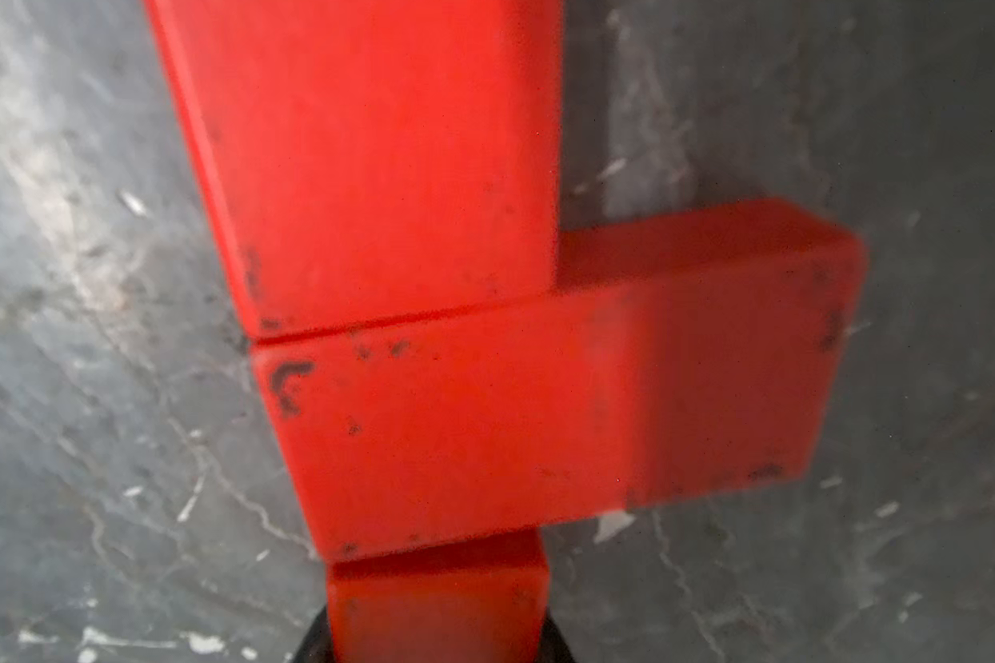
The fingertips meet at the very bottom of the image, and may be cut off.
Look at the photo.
**Question:** Give the straight-line distance between the longer red block at pixel column 432, row 617 and the tool tip. Report lengths in inches. Digits only.
**Answer:** 1.0

